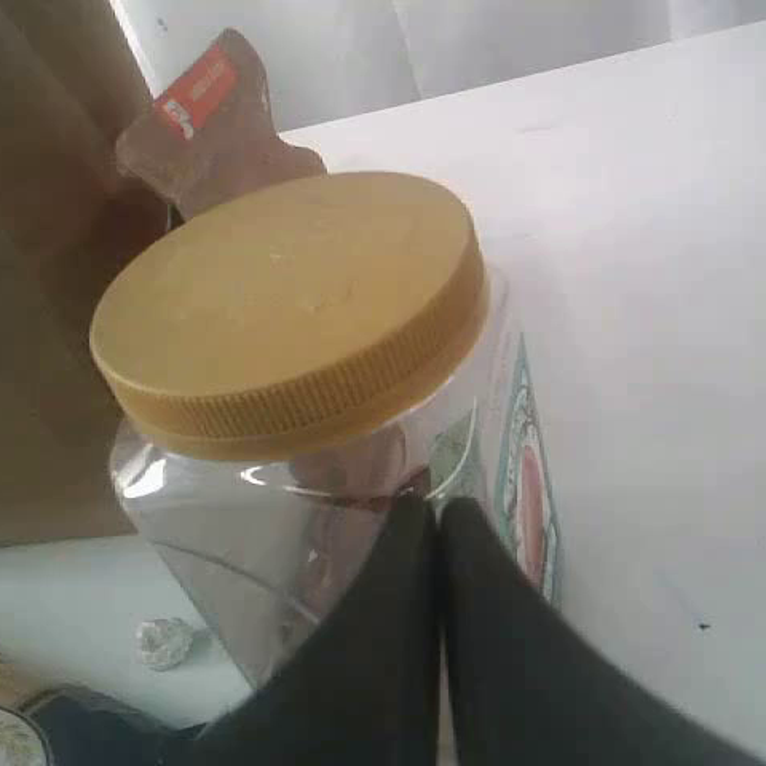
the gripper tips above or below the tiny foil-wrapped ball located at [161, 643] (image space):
above
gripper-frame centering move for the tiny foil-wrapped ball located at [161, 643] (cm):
10.1 left; 14.9 down
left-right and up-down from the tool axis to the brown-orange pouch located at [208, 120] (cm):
7.0 left; 5.0 up
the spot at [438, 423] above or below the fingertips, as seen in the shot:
above
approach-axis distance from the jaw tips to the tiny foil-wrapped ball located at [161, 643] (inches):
6.1
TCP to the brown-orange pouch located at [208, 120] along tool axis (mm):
178
